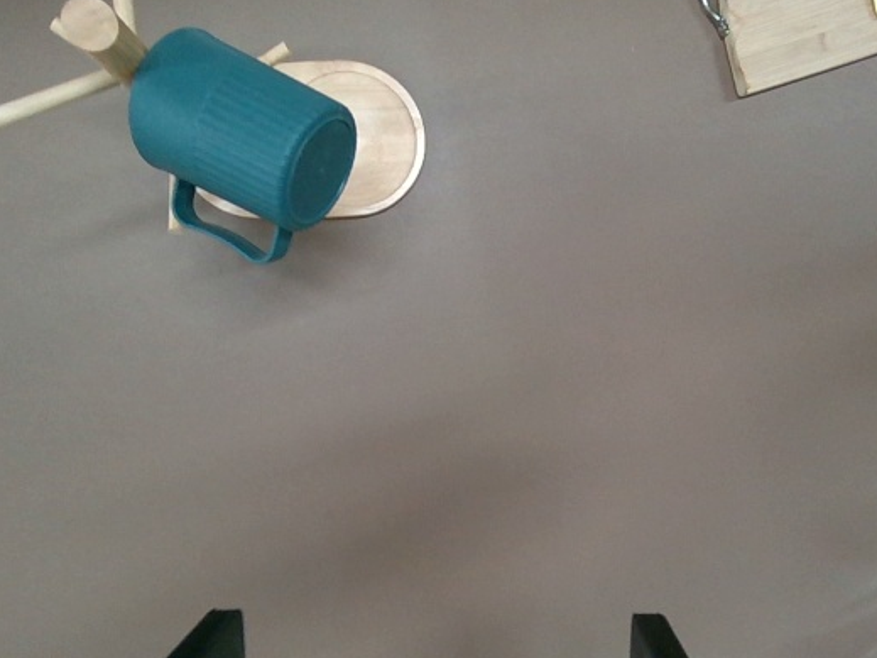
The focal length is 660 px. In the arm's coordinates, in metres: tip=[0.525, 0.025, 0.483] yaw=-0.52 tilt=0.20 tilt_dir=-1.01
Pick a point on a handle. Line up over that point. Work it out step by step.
Handle: pixel (185, 213)
Spot straight below the gripper: (380, 353)
Offset right in the picture ≈ -0.122 m
Offset up in the picture ≈ 0.122 m
Picture right, in the arm's axes = (cos(yaw), sin(yaw)) = (cos(-0.52), sin(-0.52)) = (0.868, -0.497)
Picture up, in the arm's axes = (-sin(yaw), cos(yaw)) = (0.497, 0.868)
Move = offset right · picture right + offset up · picture up = -0.122 · (0.868, -0.497) + 0.122 · (0.497, 0.868) = (-0.045, 0.167) m
Goal = tip + move = (0.525, 0.025) + (-0.045, 0.167) = (0.480, 0.192) m
Distance to move = √((-0.045)² + 0.167²) = 0.173 m
Lined up to begin with (within 0.02 m)? 0.173 ≥ 0.02, so no
